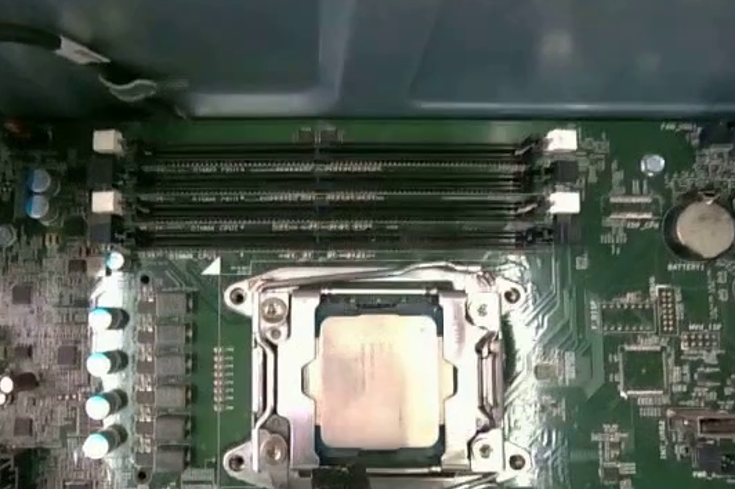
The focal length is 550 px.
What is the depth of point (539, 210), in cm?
18.0
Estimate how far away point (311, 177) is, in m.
0.189
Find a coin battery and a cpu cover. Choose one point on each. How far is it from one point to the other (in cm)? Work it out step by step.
Coin battery: at (703, 227), depth ≈ 18.5 cm
Cpu cover: at (283, 381), depth ≈ 18.0 cm
Difference in the image plane ≈ 15.2 cm
Depth difference = 18.5 - 18.0 = 0.5 cm
Total distance = √(difference in the image plane² + depth difference²) = √(15.2² + 0.5²) = 15.2 cm
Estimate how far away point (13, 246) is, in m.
0.189
